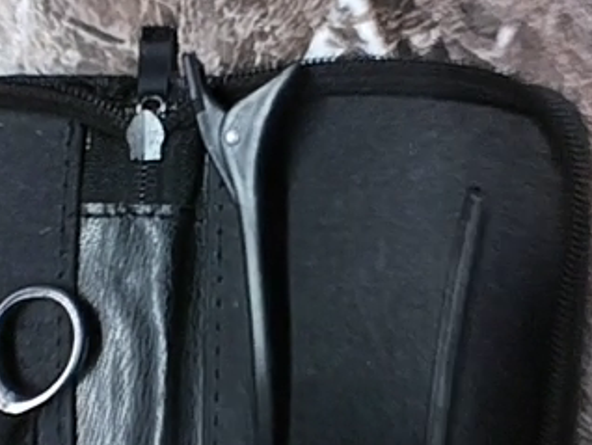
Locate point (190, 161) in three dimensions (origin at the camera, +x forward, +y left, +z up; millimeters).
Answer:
(148, 24, 15)

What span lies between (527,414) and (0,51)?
0.158m

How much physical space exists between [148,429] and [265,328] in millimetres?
38

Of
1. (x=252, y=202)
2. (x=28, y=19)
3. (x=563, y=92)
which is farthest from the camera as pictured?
(x=563, y=92)

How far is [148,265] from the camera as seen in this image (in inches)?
5.73

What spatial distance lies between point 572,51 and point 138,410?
0.160 metres

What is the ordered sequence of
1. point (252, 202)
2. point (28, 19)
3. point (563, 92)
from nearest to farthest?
1. point (252, 202)
2. point (28, 19)
3. point (563, 92)

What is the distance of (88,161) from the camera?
14.7 cm

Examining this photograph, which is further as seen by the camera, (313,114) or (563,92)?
(563,92)

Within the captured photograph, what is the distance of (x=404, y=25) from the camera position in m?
0.170

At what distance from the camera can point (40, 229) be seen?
143 millimetres

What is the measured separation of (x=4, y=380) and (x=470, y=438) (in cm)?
10.8

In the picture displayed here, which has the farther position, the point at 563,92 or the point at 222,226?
the point at 563,92

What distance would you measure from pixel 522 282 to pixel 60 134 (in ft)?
0.370

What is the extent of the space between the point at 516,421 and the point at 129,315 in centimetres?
9.3

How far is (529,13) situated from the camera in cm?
17.7

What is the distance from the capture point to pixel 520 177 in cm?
13.9

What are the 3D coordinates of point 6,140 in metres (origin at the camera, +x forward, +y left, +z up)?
(0.144, 0.070, 0.021)

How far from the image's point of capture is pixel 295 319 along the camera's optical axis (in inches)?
5.64

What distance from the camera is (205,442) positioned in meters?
0.142

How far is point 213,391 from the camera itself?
0.471ft

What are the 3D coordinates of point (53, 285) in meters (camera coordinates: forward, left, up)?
(0.143, 0.057, -0.014)
